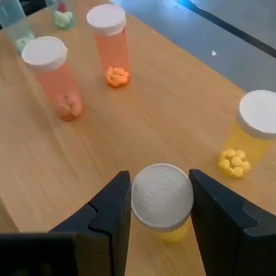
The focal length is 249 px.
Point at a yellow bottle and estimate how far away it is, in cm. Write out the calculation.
Location: (161, 201)
Endpoints: (157, 234), (166, 163)
Apparent span = sqrt((166 - 157)**2 + (234 - 163)**2) = 72 px
Real span ~ 2.8 cm
Distance from the camera = focal length * real span / apparent span = 249 * 2.8 / 72 = 9.7 cm
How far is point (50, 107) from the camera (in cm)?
21.0
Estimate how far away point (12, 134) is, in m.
0.20
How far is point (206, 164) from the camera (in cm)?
17.6
